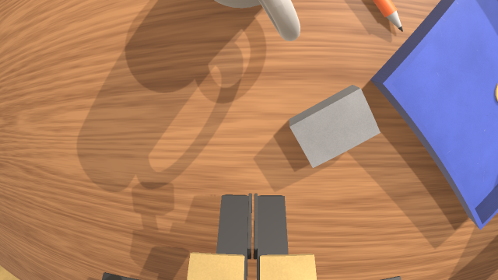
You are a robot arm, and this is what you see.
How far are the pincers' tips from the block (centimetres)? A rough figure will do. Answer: 8
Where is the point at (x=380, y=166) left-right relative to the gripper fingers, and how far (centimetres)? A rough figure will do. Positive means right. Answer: 10
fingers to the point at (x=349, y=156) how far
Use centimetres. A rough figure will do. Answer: 10
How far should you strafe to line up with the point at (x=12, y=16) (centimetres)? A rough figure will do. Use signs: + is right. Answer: -30
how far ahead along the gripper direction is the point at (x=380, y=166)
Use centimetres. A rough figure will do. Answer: 5
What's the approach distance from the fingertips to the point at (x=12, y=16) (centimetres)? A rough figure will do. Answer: 17
